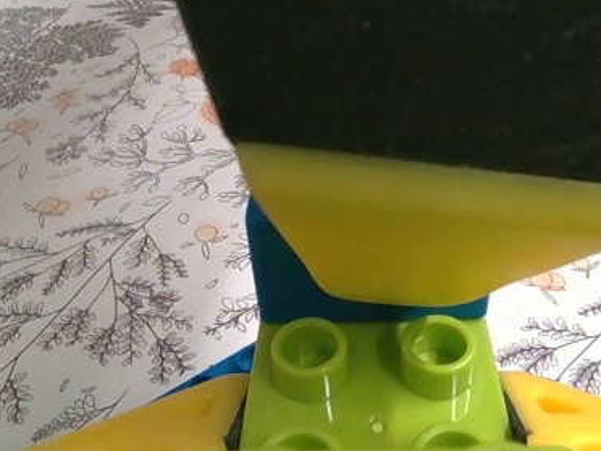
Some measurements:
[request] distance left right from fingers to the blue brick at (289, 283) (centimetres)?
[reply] Left: 1.1 centimetres
